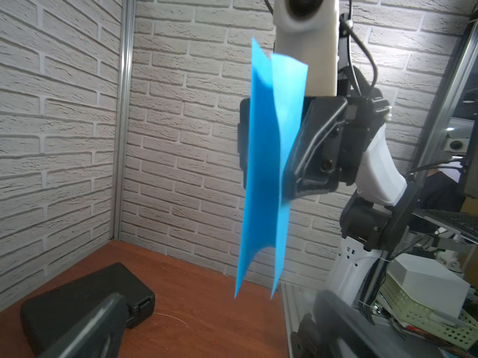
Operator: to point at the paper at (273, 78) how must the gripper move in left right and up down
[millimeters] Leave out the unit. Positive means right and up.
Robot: 22, 87
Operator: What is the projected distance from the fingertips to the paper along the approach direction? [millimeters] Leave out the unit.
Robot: 33
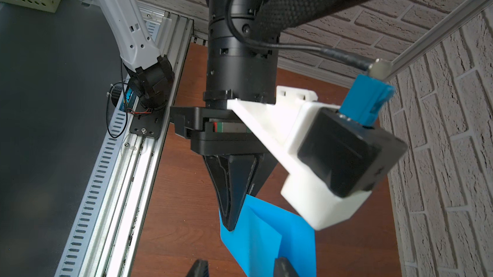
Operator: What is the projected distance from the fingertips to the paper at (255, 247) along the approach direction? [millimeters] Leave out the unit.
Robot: 45
